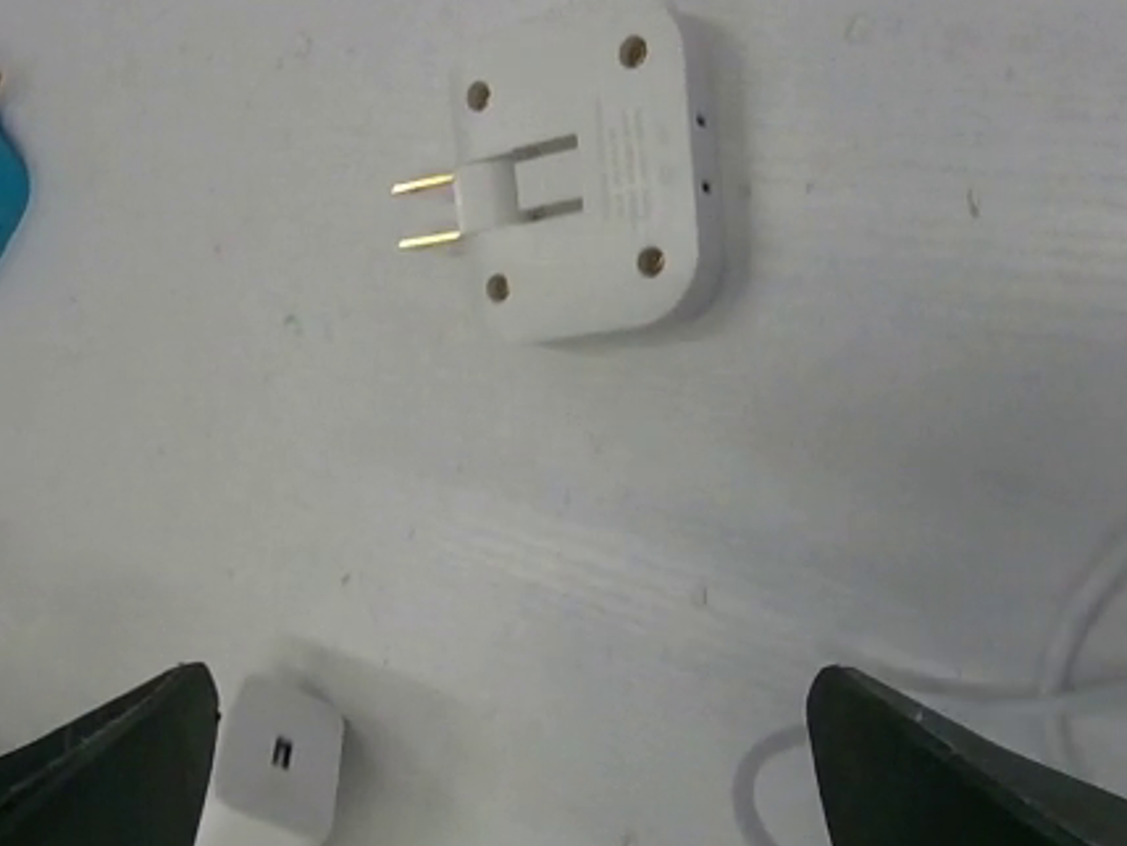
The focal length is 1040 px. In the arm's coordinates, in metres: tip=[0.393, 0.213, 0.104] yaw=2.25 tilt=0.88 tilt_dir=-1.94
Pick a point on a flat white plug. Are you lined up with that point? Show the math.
Flat white plug: pixel (579, 172)
Spot straight below the gripper: (727, 597)
Error right in the picture ~ -0.026 m
Error up in the picture ~ 0.088 m
Picture right, in the arm's axes = (cos(yaw), sin(yaw)) = (cos(2.25), sin(2.25)) = (-0.628, 0.778)
Picture up, in the arm's axes = (-sin(yaw), cos(yaw)) = (-0.778, -0.628)
Move = error right * picture right + error up * picture up = -0.026 * (-0.628, 0.778) + 0.088 * (-0.778, -0.628) = (-0.052, -0.075) m
Target = tip + move = (0.393, 0.213) + (-0.052, -0.075) = (0.341, 0.138) m
Length of the move = sqrt((-0.052)**2 + (-0.075)**2) = 0.091 m
Lined up (within 0.02 m)? 0.091 >= 0.02, so no
